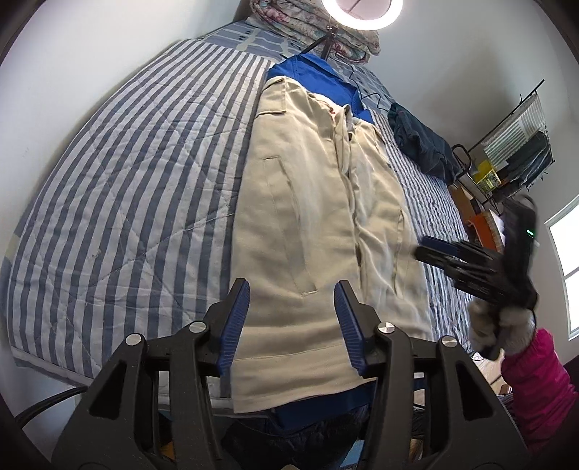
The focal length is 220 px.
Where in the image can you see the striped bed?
(119, 203)

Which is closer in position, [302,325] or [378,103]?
[302,325]

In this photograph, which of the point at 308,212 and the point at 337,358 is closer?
the point at 337,358

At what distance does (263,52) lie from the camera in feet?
1.861

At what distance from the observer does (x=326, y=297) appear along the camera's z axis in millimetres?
208

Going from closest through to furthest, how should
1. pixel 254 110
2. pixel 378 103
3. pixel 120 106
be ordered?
pixel 120 106
pixel 254 110
pixel 378 103

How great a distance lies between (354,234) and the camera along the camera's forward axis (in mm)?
276

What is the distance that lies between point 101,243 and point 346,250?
262 mm

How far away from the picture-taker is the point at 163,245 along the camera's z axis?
0.602 ft

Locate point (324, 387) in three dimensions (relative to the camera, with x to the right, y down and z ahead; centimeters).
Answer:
(2.6, 12.2, 13.8)

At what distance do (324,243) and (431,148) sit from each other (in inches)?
23.09

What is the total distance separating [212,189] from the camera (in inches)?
9.22

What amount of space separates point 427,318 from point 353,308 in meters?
0.244

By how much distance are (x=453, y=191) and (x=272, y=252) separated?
2388mm

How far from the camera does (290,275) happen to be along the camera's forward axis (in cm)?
20.4

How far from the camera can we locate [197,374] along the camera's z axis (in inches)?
2.10

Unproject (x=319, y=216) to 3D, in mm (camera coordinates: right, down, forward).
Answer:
(34, -15, 267)

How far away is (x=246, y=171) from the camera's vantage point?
25.1 cm
